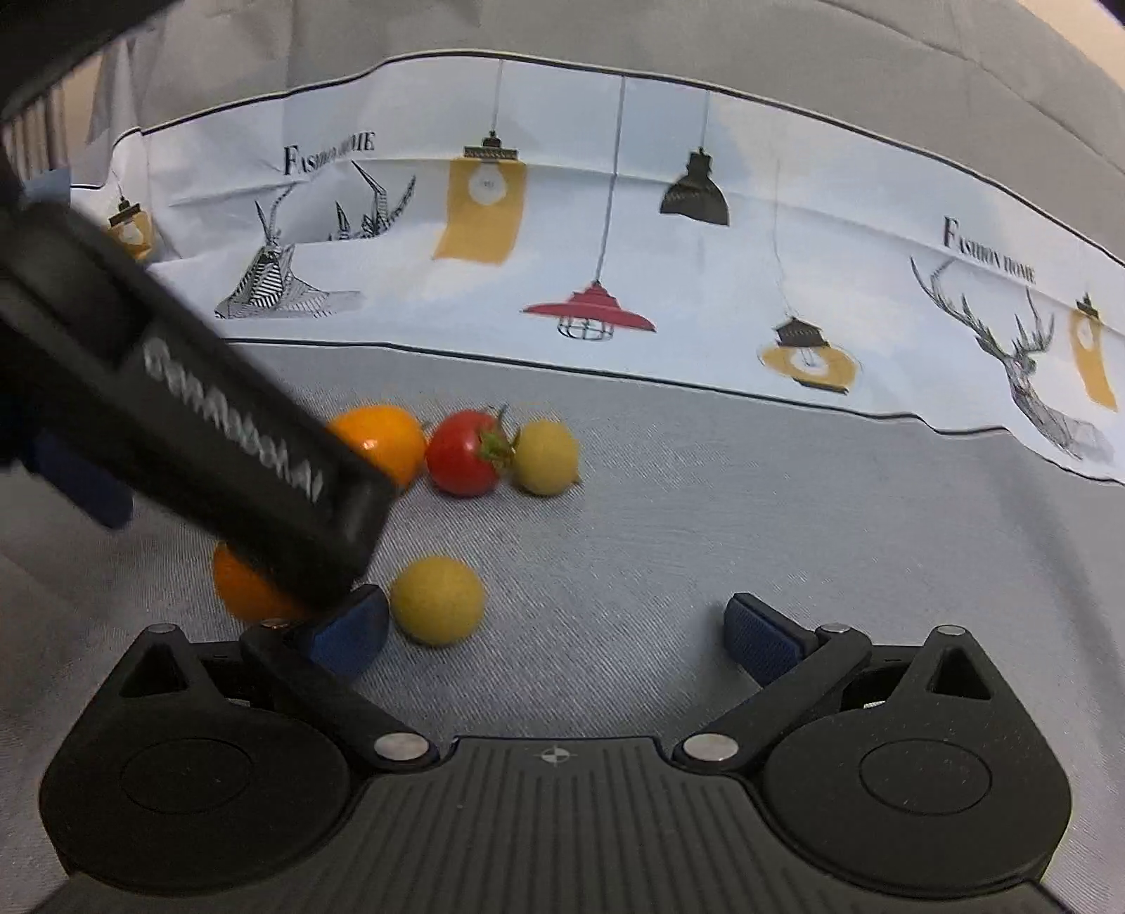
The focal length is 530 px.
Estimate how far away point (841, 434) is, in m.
0.232
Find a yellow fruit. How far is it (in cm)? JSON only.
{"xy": [435, 595], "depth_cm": 13.7}
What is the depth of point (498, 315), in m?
0.306
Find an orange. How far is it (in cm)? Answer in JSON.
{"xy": [384, 433], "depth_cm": 17.9}
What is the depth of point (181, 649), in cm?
7.0
